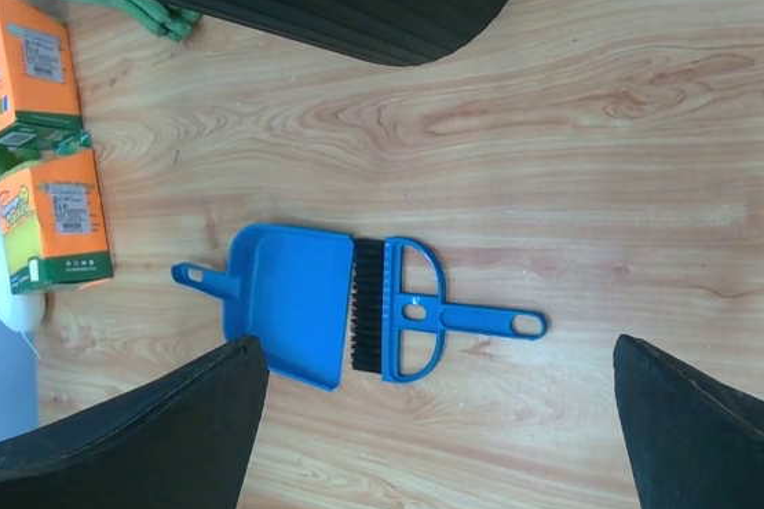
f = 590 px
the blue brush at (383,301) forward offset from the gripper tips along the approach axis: 18.6 centimetres
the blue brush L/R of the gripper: left
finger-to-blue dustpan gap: 37.2 centimetres
